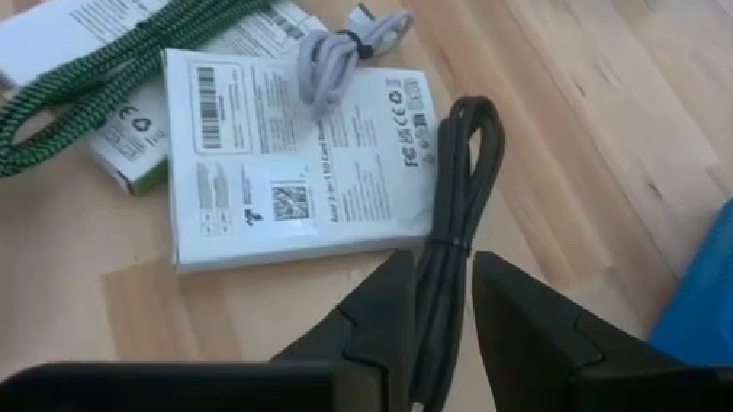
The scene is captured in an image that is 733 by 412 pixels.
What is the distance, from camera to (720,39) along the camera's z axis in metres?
0.35

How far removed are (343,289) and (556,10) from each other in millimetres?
247

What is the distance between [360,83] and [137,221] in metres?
0.11

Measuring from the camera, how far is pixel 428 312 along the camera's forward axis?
0.17 m

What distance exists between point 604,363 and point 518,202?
0.613 ft

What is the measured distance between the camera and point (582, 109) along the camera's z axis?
27.7cm

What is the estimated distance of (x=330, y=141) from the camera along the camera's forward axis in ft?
0.63

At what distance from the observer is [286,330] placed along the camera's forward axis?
0.604 ft

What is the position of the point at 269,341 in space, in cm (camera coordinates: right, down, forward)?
(-3.6, 5.0, 18.1)

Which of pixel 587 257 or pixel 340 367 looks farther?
pixel 587 257

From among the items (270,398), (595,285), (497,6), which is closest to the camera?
(270,398)

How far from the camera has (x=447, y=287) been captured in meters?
0.18

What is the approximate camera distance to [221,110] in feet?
0.59

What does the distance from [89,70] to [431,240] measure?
0.14 metres

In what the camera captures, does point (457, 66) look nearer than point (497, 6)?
Yes

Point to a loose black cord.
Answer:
(444, 237)

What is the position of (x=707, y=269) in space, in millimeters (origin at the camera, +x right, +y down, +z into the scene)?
(163, 30, 214)

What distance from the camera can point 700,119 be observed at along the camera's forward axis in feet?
0.99
